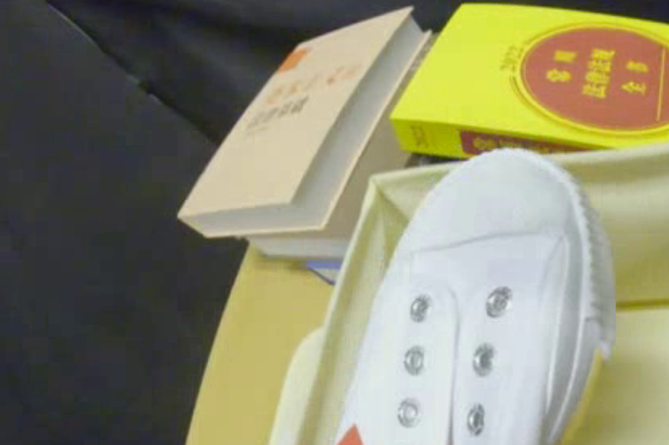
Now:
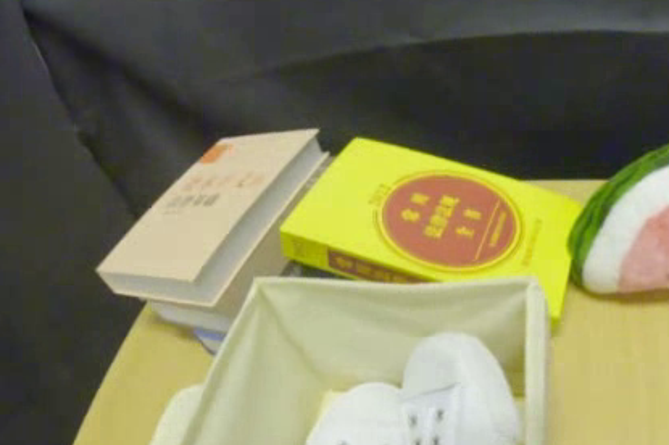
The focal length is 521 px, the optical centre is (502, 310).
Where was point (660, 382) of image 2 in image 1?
out of view
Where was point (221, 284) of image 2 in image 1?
[329, 199]
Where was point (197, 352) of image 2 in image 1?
[314, 285]
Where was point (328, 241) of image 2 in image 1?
[457, 119]
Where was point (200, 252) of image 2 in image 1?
[296, 165]
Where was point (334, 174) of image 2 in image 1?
[444, 48]
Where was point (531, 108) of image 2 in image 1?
out of view
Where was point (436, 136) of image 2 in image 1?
out of view
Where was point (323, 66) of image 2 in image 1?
out of view
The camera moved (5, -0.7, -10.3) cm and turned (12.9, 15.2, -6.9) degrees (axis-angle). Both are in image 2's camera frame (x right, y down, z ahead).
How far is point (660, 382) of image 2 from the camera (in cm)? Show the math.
Same point in image 1: out of view, so can't triangulate
Estimated depth ≈ 41.1 cm
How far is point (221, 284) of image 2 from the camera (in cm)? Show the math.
Same point in image 1: (329, 199)
Lens distortion: too large to triangulate
Estimated depth ≈ 41.1 cm
